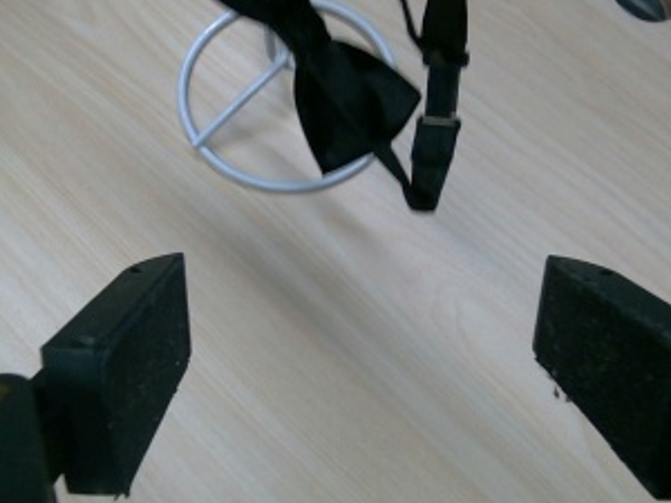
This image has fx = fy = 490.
How far apart are the spot at (643, 141) and the spot at (643, 72) in real space, point to point (meters)? A rough figure will do.
Answer: about 0.05 m
How much distance separates the camera from the spot at (549, 425) (meters)? A rough figure will do.
Answer: about 0.26 m
How far does the spot at (654, 287) lie from the point of view of this shot (meters)? A rough figure will do.
Answer: about 0.28 m
